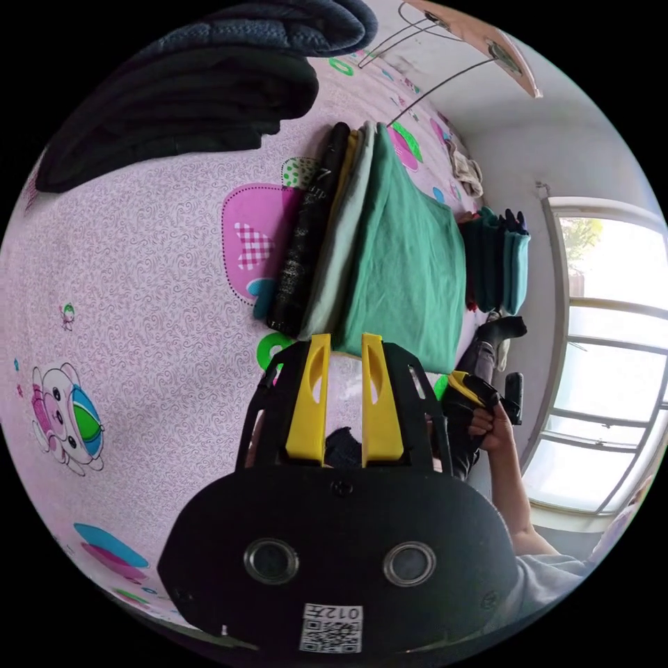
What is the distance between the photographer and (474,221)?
0.49 meters

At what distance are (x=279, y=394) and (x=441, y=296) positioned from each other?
392 mm

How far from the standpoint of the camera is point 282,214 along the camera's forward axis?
0.23 metres

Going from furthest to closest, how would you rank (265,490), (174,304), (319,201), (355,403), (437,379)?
(437,379) > (355,403) > (319,201) > (174,304) > (265,490)

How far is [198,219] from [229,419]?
0.25 meters

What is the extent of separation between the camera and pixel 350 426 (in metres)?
0.34

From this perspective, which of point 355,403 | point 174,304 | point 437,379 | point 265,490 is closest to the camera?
point 265,490

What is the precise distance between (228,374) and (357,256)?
21.9 centimetres

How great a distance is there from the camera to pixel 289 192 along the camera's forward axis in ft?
0.74

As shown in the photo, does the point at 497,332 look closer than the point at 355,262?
No

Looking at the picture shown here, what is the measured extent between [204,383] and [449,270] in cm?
50.1

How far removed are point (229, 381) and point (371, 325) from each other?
19.4 centimetres

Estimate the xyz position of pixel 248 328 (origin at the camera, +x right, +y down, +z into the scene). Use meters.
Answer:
(-0.109, -0.014, 0.221)

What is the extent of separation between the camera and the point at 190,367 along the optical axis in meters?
0.18

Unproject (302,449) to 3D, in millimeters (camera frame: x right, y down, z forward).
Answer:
(-13, 39, 63)

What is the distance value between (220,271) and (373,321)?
0.658ft

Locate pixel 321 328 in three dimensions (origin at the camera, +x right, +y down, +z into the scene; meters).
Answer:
(-0.020, -0.014, 0.229)

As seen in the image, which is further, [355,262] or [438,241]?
[438,241]

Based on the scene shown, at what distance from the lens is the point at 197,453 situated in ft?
0.61

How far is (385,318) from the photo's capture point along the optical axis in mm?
266

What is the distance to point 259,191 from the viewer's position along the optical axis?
0.20 m

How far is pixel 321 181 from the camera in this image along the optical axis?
227 mm

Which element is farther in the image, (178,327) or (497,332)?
(497,332)
